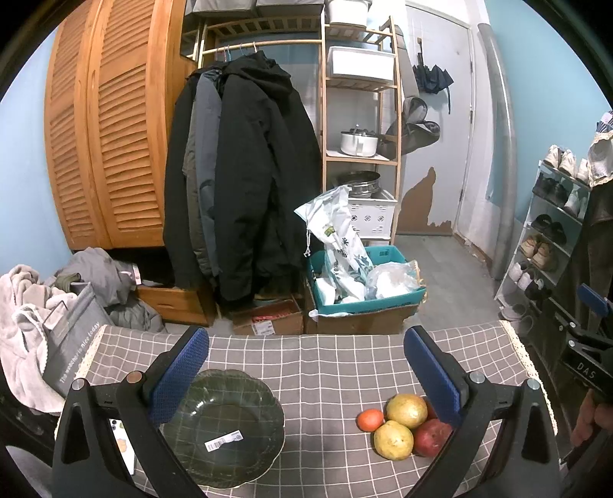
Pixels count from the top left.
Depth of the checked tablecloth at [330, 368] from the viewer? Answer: 446 millimetres.
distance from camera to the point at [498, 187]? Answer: 1278 millimetres.
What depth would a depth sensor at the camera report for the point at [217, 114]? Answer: 541 millimetres.
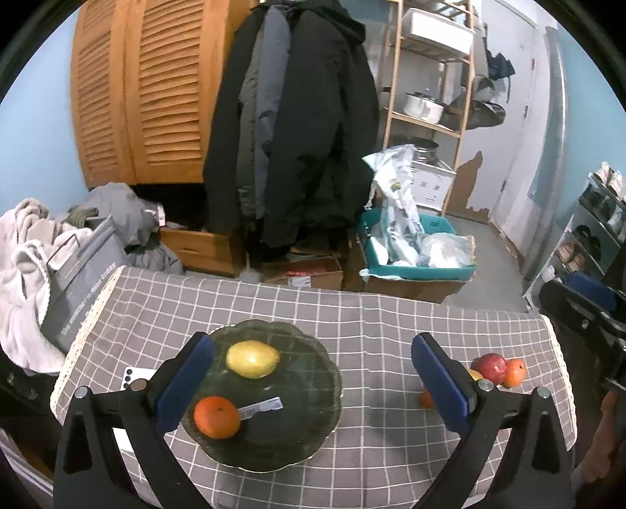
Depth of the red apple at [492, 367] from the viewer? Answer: 326 millimetres.
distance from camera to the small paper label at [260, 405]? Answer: 321 millimetres.
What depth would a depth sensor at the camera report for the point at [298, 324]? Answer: 433 millimetres.
